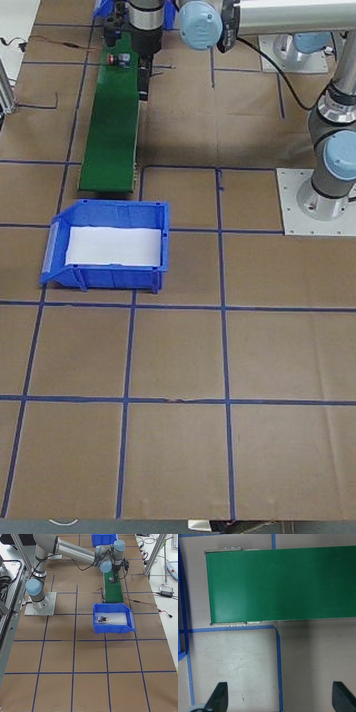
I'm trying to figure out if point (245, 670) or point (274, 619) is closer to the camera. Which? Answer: point (274, 619)
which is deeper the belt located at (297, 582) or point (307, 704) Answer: point (307, 704)
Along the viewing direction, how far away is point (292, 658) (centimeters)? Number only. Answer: 45.3
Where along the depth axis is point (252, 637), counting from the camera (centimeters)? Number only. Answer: 45.0
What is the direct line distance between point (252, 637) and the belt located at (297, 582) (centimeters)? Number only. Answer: 17.9
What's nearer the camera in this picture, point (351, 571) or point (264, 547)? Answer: point (351, 571)
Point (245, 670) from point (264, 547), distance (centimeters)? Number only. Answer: 31.9
